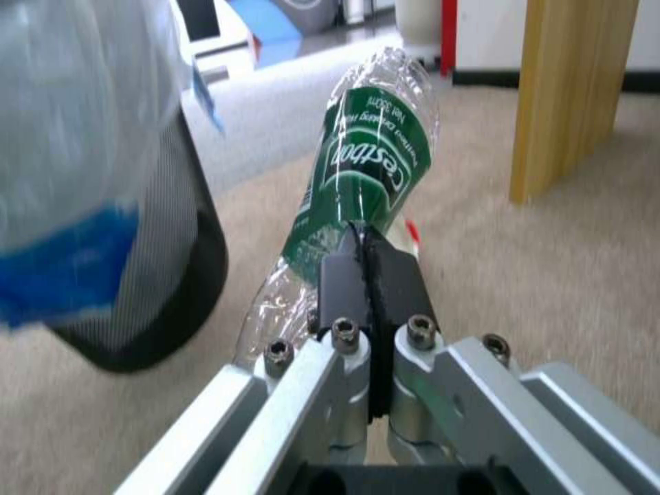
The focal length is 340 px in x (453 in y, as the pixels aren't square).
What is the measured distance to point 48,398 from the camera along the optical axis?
1.435 feet

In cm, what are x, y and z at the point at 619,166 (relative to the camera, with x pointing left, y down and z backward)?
(-57.6, -12.0, -66.6)

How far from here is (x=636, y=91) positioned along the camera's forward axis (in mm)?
939

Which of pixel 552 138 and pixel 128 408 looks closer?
pixel 128 408

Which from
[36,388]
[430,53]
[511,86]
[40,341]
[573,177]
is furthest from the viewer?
[430,53]

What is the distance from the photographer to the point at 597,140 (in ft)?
2.37

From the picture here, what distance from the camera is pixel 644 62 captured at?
915 mm

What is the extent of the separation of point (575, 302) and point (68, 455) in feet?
1.99

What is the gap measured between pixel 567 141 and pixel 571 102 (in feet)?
0.18

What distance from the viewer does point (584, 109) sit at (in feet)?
2.09

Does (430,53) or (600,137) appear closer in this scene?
(600,137)

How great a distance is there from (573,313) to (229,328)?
1.479 ft

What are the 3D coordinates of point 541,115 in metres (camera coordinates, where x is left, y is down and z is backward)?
(-0.340, -0.158, -0.538)

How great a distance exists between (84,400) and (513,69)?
1.36 m

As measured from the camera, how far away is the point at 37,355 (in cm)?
50.8

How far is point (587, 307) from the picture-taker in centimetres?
40.8

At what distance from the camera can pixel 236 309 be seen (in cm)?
52.6

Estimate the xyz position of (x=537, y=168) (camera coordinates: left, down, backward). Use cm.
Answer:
(-35.8, -10.1, -57.6)

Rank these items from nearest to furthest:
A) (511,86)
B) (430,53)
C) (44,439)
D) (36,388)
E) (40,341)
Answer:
1. (44,439)
2. (36,388)
3. (40,341)
4. (511,86)
5. (430,53)

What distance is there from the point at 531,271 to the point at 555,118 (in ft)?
0.78

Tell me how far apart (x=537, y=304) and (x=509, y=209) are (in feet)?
0.70

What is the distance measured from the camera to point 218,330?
49.2 centimetres
